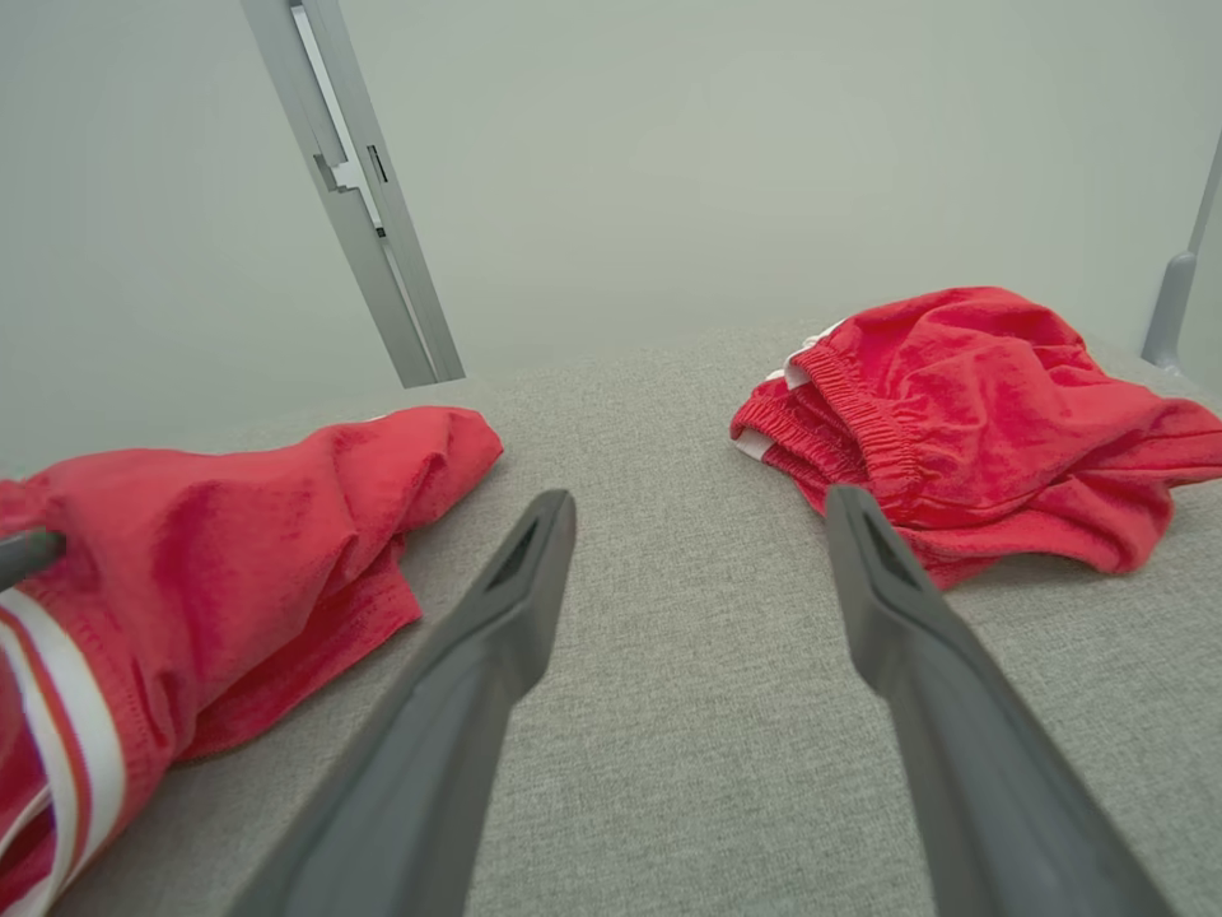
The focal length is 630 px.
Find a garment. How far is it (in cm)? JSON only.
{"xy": [946, 405], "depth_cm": 24.9}
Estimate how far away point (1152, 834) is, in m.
0.160
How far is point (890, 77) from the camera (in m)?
0.652
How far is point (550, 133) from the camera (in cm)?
63.3
